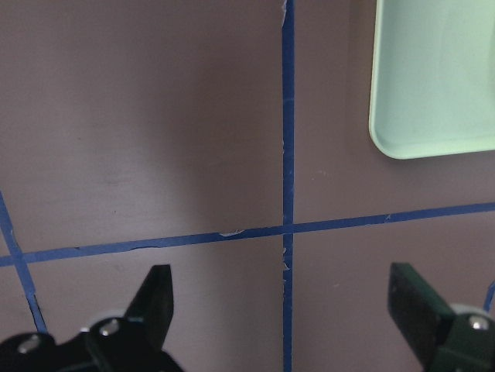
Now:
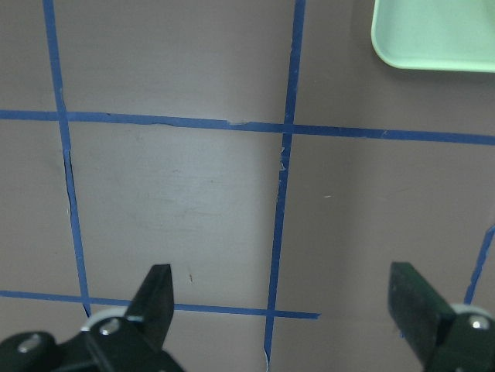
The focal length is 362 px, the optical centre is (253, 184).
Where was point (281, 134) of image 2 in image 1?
[281, 236]
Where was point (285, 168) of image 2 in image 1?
[288, 267]
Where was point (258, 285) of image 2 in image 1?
out of view
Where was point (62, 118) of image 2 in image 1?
[18, 261]
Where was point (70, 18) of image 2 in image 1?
[10, 151]
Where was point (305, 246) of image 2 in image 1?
[316, 335]
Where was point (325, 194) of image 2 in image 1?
[332, 284]
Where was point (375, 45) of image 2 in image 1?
[375, 139]
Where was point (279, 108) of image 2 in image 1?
[276, 211]
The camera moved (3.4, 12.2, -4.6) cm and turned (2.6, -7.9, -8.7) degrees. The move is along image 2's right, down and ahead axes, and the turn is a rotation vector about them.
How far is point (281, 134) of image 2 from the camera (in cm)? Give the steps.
In image 1: (281, 236)
Lens distortion: small
Without the rotation = (281, 236) rotated by (-2.6, 7.9, 8.7) degrees = (323, 262)
Shift in y = 262 - 134 = 128 px
Pixels from centre = 262 - 184 = 78 px
Depth = (focal length · move down - pixels from centre · move ahead) / shift = (362 · 12.2 - 78 · (-4.6)) / 128 = (4416.4 - (-358.8)) / 128 = 4775.2 / 128 = 37.3 cm
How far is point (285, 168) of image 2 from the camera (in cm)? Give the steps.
In image 1: (288, 267)
Lens distortion: small
Without the rotation = (288, 267) rotated by (-2.6, 7.9, 8.7) degrees = (325, 295)
Shift in y = 295 - 168 = 127 px
Pixels from centre = 295 - 184 = 111 px
Depth = (focal length · move down - pixels from centre · move ahead) / shift = (362 · 12.2 - 111 · (-4.6)) / 127 = (4416.4 - (-510.6)) / 127 = 4927 / 127 = 38.8 cm
